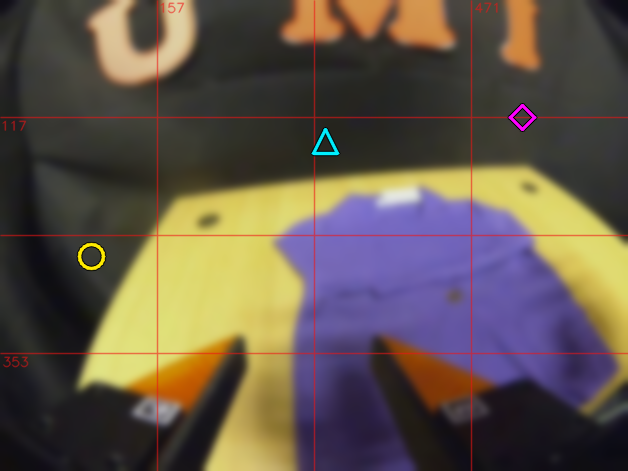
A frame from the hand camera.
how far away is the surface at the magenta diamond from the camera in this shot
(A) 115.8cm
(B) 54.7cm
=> (B)
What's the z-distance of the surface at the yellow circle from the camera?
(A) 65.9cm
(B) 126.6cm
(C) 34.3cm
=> (A)
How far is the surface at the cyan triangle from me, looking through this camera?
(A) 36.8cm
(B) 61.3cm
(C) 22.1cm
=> (B)
